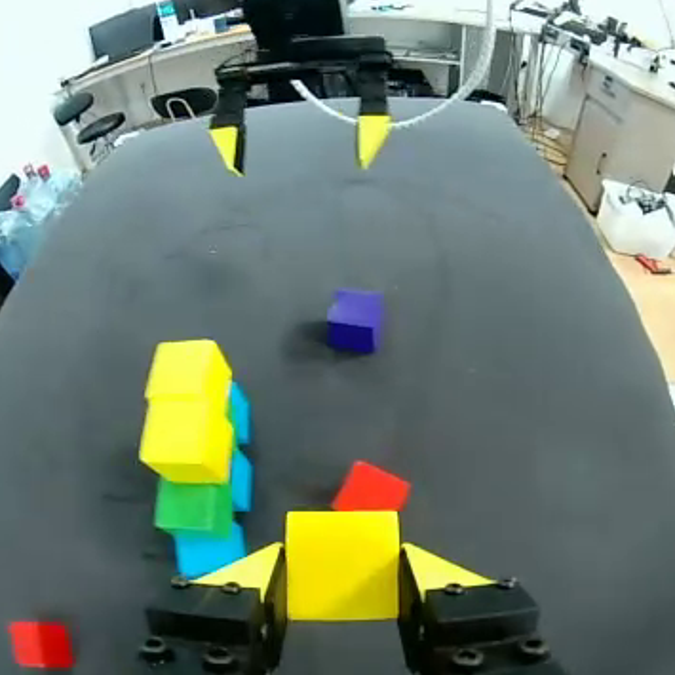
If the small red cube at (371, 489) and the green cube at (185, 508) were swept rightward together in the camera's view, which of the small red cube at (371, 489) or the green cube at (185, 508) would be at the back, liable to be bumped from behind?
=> the green cube
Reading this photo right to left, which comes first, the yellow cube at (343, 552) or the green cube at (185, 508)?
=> the yellow cube
